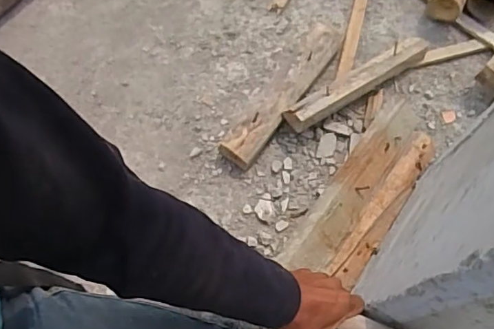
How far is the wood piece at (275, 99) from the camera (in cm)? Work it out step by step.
Opposite edges: (332, 27), (229, 161)
Real size ≈ 29.5 cm
Size in the image = sqrt((332 - 229)^2 + (161 - 27)^2) = 169 px
Focal length ≈ 520 px
Distance from the camera = focal length * real size / size in the image = 520 * 29.5 / 169 = 90.8 cm
